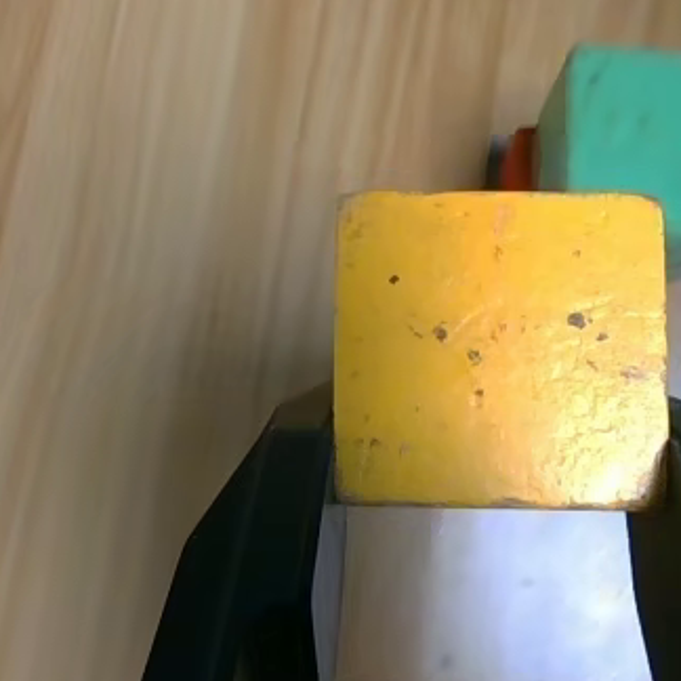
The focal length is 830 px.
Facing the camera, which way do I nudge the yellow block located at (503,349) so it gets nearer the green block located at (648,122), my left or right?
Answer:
left
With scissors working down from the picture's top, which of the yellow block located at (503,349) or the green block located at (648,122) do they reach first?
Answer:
the green block
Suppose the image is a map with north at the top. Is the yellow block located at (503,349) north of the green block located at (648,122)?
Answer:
no
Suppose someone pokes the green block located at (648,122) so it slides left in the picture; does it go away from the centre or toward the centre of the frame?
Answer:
toward the centre
